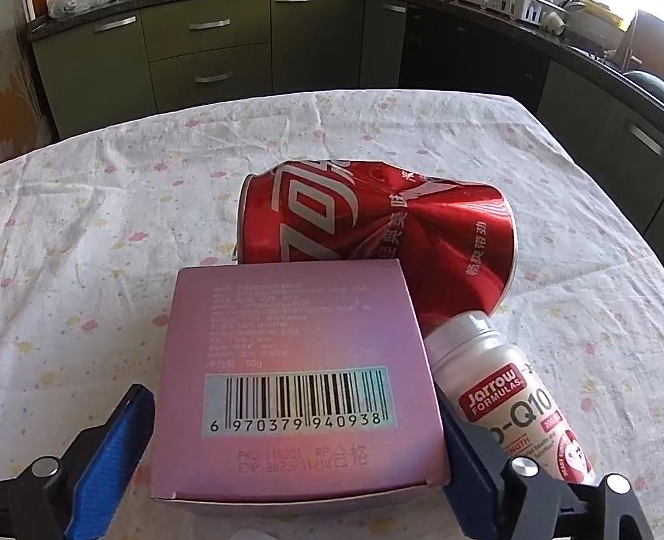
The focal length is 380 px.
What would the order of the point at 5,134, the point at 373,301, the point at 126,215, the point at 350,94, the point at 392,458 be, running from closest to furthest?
the point at 392,458 < the point at 373,301 < the point at 126,215 < the point at 350,94 < the point at 5,134

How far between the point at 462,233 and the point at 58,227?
0.246 metres

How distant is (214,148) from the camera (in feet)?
0.890

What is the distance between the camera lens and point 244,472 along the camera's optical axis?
0.077 meters

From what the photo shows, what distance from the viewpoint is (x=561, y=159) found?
33.0 cm

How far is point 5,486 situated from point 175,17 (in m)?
1.416

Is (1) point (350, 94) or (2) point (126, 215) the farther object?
(1) point (350, 94)

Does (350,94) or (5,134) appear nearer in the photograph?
(350,94)

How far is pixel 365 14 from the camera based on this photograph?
1272 millimetres

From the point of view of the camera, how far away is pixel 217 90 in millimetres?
1279

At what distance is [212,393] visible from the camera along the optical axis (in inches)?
3.53

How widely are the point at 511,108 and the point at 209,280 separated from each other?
0.401 metres

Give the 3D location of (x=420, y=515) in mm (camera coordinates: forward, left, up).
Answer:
(120, -38, -93)

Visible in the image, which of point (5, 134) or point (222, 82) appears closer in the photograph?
point (5, 134)

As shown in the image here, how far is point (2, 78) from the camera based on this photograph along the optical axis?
639mm

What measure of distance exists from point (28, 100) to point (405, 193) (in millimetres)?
1335

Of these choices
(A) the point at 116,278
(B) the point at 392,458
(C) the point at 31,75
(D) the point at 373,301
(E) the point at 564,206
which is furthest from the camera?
(C) the point at 31,75

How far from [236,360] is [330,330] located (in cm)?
2.8

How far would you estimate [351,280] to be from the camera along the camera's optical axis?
12.2 centimetres

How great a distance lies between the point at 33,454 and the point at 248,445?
120mm

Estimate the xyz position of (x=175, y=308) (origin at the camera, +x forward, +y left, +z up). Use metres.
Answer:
(0.107, 0.047, -0.012)

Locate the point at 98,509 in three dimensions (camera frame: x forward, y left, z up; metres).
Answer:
(0.058, 0.050, -0.053)

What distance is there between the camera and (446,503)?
4.88 inches
